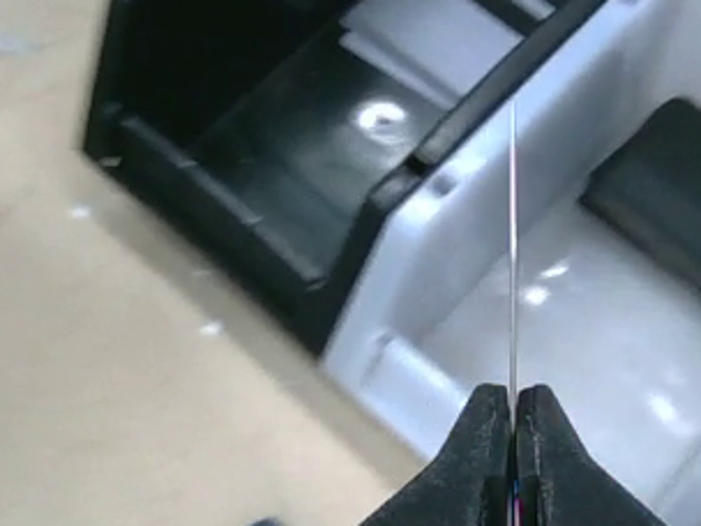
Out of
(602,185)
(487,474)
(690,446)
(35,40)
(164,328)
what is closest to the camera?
(487,474)

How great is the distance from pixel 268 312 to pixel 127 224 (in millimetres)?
85

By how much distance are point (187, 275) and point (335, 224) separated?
0.057 m

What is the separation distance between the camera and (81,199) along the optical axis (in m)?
0.368

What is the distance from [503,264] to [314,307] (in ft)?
0.250

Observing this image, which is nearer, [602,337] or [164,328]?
[602,337]

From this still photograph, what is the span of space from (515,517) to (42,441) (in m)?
0.273

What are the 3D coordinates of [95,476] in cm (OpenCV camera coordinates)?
(-8.5, 7.3, 32.5)

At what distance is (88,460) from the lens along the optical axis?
0.327m

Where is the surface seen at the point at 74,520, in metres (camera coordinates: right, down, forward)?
(-0.091, 0.087, 0.320)

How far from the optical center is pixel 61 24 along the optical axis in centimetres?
40.2

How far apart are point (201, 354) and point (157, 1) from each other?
0.120 meters

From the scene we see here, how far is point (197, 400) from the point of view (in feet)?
1.082

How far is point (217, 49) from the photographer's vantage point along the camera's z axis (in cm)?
34.5

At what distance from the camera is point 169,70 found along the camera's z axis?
335 millimetres

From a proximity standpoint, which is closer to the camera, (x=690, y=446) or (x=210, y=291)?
(x=690, y=446)

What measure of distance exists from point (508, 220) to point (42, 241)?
0.579 feet

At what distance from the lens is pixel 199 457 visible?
322mm

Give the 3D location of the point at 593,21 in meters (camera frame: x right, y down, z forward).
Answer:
(0.075, -0.075, 0.275)

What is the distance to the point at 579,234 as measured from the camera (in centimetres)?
32.6

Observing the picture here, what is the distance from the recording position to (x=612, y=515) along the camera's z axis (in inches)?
3.37

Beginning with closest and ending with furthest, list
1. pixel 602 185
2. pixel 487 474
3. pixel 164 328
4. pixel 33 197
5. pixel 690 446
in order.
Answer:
pixel 487 474, pixel 690 446, pixel 602 185, pixel 164 328, pixel 33 197

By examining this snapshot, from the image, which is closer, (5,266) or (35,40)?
(5,266)
